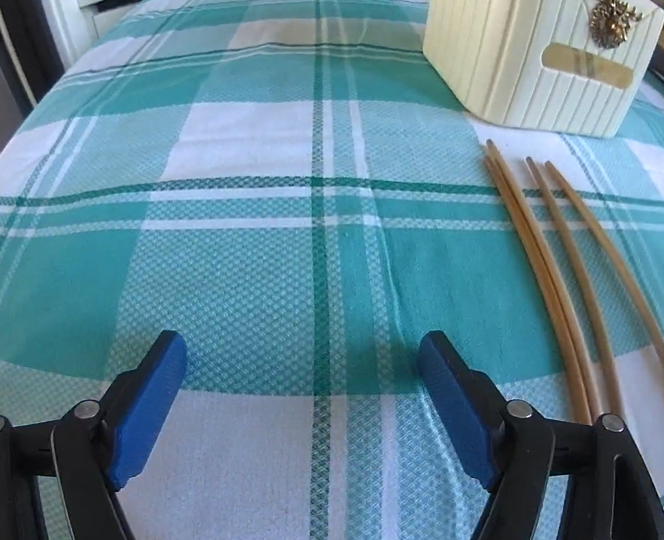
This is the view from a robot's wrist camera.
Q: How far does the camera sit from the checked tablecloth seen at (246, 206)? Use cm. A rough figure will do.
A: 16cm, roughly.
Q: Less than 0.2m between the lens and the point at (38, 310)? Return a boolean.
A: True
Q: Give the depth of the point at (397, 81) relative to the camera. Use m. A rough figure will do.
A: Maybe 0.23m.
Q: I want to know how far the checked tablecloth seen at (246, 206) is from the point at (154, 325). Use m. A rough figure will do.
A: About 0.07m.
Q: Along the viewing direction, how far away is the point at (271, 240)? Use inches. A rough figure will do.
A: Its depth is about 6in.
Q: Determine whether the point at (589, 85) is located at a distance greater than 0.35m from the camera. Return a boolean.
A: False
